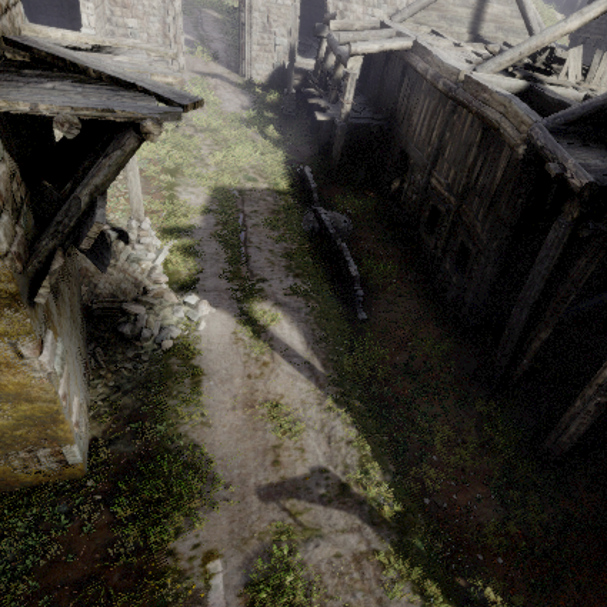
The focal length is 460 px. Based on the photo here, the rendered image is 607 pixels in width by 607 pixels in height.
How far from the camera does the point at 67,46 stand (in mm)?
9376

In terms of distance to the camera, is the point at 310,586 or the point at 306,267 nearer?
the point at 310,586

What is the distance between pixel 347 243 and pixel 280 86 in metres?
16.3

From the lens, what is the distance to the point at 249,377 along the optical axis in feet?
36.9

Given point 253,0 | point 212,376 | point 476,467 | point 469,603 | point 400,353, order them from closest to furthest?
point 469,603 < point 476,467 < point 212,376 < point 400,353 < point 253,0

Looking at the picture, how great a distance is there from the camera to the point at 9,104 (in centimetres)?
617

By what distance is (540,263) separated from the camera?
397 inches

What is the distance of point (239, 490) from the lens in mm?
8903

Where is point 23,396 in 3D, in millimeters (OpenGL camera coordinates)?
(-4312, -1510, -7696)

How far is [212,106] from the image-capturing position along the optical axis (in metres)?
24.7

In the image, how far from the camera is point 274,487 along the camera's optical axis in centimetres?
901

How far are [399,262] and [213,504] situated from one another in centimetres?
1058

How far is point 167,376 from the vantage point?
11203 mm

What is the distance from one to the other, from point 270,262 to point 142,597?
1000 cm

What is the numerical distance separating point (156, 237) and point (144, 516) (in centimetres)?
905

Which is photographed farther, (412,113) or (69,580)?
(412,113)

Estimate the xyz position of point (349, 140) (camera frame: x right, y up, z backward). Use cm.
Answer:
(249, 814, -2412)

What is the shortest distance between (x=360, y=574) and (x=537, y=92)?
14349 millimetres

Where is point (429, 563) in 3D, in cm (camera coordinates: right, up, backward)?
(239, -496, -799)

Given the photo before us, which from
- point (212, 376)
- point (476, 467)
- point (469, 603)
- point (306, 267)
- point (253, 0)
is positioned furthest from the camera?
point (253, 0)

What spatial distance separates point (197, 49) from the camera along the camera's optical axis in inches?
1176

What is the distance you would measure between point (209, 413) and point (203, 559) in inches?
126

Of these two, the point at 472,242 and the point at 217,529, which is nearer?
the point at 217,529
